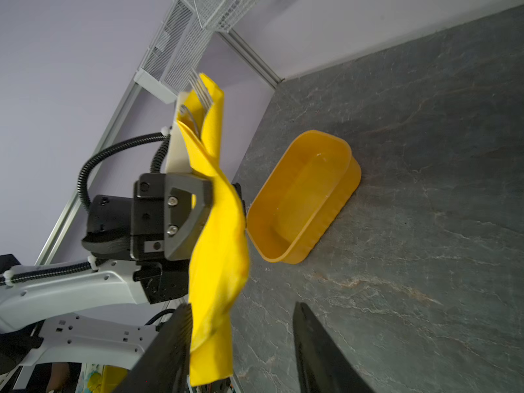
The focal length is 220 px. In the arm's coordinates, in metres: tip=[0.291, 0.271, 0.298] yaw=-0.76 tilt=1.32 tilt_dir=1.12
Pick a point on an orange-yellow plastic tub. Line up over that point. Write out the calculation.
Orange-yellow plastic tub: at (311, 183)
Spot straight below the gripper: (445, 355)
Offset right in the image ≈ -0.092 m
Offset up in the image ≈ 0.291 m
Image right, in the arm's axes = (cos(yaw), sin(yaw)) = (cos(-0.76), sin(-0.76)) = (0.725, -0.689)
Image up, in the arm's axes = (-sin(yaw), cos(yaw)) = (0.689, 0.725)
Move = offset right × image right + offset up × image up = -0.092 × (0.725, -0.689) + 0.291 × (0.689, 0.725) = (0.134, 0.274) m
New position = tip + move = (0.291, 0.271) + (0.134, 0.274) = (0.425, 0.545) m
Length of the move = √(0.134² + 0.274²) = 0.305 m
Already lined up (within 0.02 m)? 0.305 ≥ 0.02, so no
